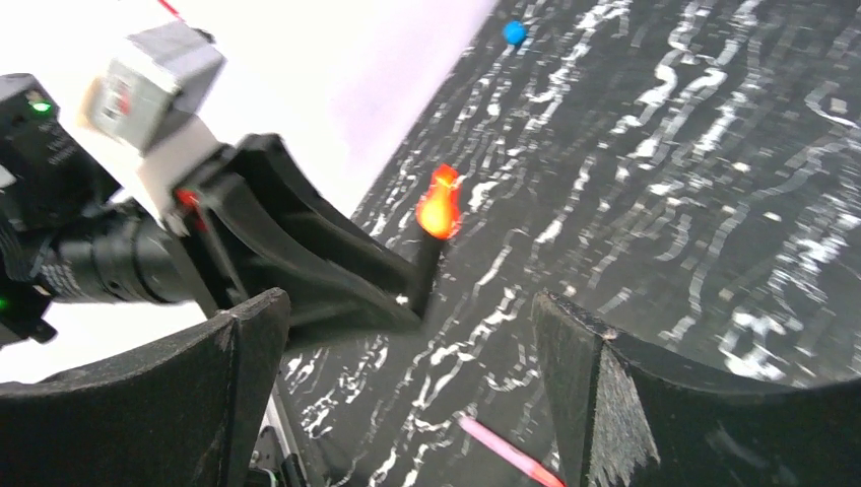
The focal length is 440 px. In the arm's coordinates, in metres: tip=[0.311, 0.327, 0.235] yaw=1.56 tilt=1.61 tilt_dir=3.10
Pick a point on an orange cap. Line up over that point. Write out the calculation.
Orange cap: at (438, 212)
Spot straight below the gripper: (656, 452)
Offset right in the picture ≈ 0.001 m
Offset up in the picture ≈ 0.054 m
Picture right, in the arm's axes = (cos(yaw), sin(yaw)) = (cos(1.56), sin(1.56)) = (0.011, 1.000)
Picture up, in the arm's axes = (-sin(yaw), cos(yaw)) = (-1.000, 0.011)
Move = offset right · picture right + offset up · picture up = 0.001 · (0.011, 1.000) + 0.054 · (-1.000, 0.011) = (-0.054, 0.002) m
Target = tip + move = (0.311, 0.327) + (-0.054, 0.002) = (0.257, 0.329) m
Length of the move = √((-0.054)² + 0.002²) = 0.054 m
Already lined up (within 0.02 m)? 0.054 ≥ 0.02, so no
